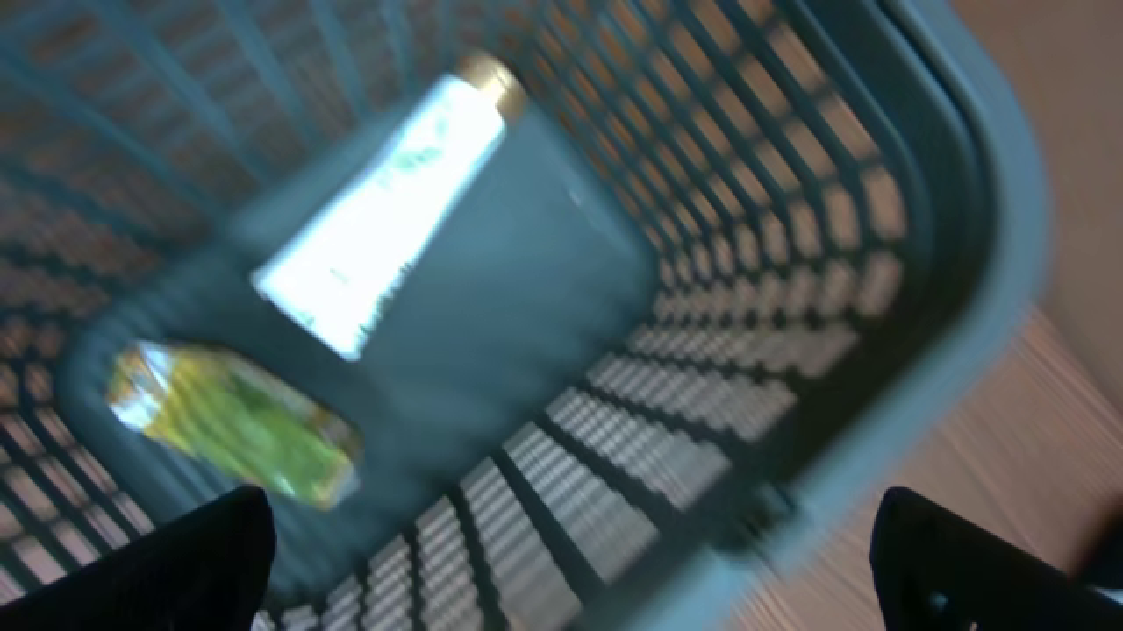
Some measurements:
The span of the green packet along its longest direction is 14.6 cm.
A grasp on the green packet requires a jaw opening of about 6.0 cm.
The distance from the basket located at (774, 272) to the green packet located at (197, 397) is 32.0 cm.
